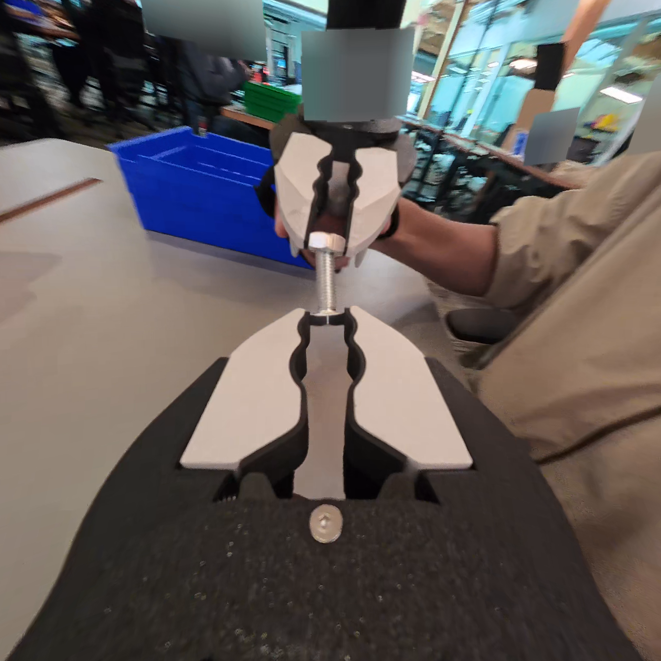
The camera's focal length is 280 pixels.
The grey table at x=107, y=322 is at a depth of 27.1 cm.
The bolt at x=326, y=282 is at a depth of 12.9 cm.
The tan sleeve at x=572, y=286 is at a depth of 30.0 cm.
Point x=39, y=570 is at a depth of 14.6 cm.
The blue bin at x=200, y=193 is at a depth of 35.3 cm.
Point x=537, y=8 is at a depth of 409.0 cm.
